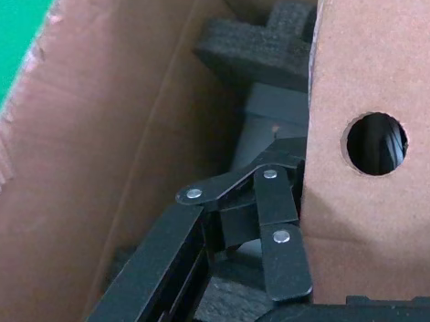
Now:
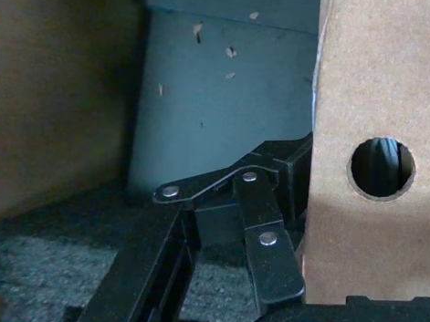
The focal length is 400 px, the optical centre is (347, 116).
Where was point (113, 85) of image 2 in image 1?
[211, 165]
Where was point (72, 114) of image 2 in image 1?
[184, 181]
